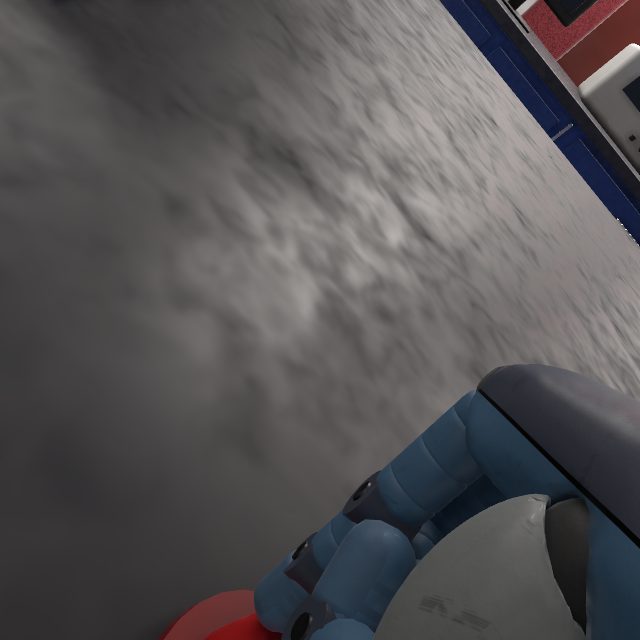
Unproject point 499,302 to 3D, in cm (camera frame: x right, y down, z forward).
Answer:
(14.4, -1.4, 47.6)

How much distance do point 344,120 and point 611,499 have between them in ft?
1.384

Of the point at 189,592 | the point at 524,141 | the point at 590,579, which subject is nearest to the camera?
the point at 590,579

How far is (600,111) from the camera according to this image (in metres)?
3.020

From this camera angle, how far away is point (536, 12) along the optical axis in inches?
158.20

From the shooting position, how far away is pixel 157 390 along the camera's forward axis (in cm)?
19.3

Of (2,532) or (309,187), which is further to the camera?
(309,187)

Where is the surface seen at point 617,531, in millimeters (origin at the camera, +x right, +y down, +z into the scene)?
(33, 23, 66)

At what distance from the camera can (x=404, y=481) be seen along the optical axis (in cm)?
12.4

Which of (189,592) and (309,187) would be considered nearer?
(189,592)

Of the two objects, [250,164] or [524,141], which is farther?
[524,141]

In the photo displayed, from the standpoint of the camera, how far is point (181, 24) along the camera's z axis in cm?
34.9

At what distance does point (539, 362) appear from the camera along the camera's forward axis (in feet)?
1.525

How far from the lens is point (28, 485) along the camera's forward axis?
14.9 centimetres

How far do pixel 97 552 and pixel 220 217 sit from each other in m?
0.159

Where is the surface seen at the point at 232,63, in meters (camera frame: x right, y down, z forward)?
(-0.054, -0.159, 0.369)

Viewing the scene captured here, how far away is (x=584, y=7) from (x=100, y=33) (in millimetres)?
3301

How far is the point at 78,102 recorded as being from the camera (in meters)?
0.244

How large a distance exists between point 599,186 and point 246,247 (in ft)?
10.154

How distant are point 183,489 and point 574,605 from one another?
0.132m

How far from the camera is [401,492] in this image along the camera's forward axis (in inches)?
4.88

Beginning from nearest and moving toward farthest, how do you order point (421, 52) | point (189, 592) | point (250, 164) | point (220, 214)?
point (189, 592), point (220, 214), point (250, 164), point (421, 52)

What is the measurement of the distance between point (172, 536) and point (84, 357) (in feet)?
0.194
